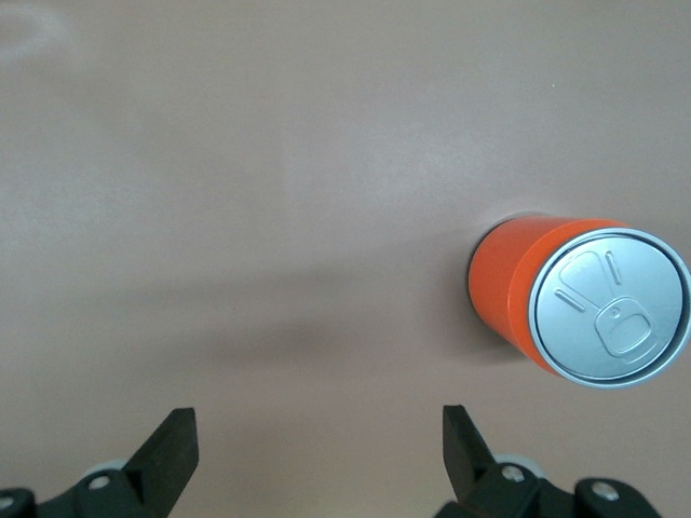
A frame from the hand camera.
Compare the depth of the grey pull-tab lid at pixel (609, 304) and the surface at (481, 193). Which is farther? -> surface at (481, 193)
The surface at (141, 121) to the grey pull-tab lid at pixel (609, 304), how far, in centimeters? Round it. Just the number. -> 64
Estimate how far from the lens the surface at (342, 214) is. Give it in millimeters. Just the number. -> 607
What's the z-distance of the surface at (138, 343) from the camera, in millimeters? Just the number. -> 642
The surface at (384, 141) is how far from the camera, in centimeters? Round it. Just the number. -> 59
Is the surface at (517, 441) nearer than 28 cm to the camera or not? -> No.
